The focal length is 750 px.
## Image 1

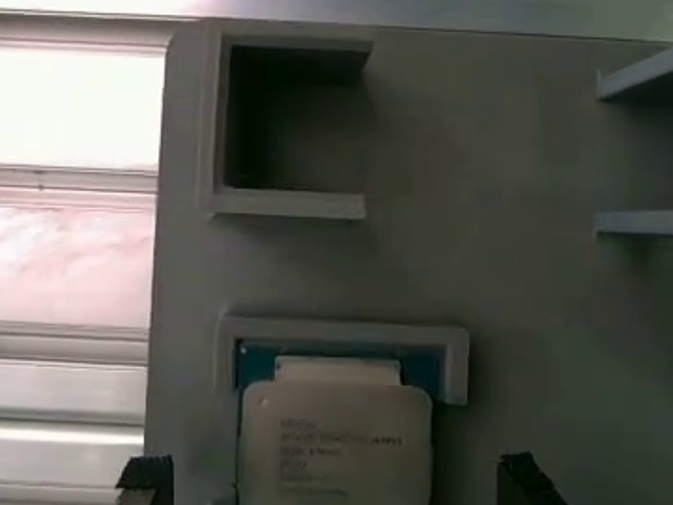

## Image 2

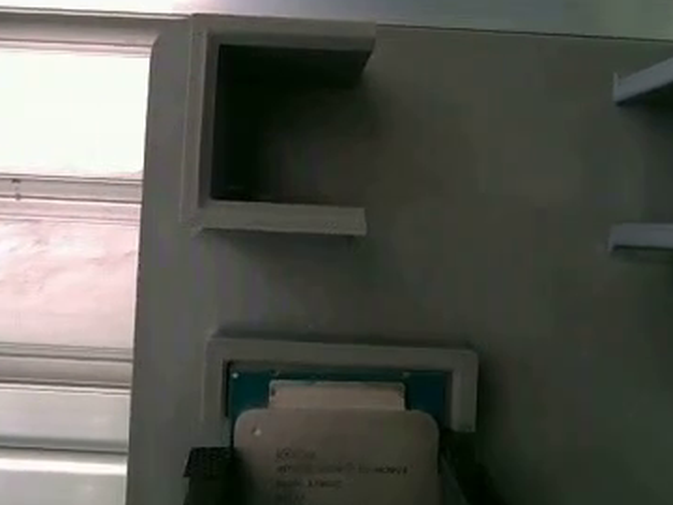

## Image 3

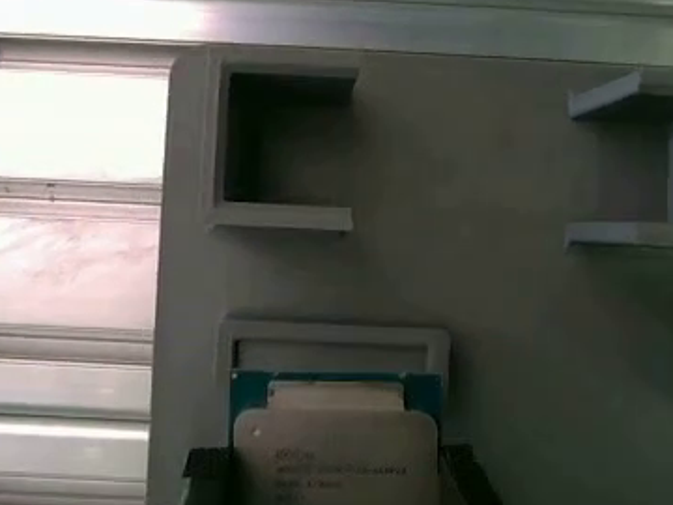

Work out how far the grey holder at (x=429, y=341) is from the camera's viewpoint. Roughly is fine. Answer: 190 millimetres.
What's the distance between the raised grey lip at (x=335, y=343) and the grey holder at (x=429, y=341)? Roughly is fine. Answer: approx 23 millimetres
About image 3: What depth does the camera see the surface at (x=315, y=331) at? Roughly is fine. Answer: It's 188 millimetres away.
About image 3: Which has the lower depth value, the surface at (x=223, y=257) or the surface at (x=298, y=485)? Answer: Looks like the surface at (x=298, y=485).
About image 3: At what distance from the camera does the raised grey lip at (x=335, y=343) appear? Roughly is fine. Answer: The depth is 189 millimetres.
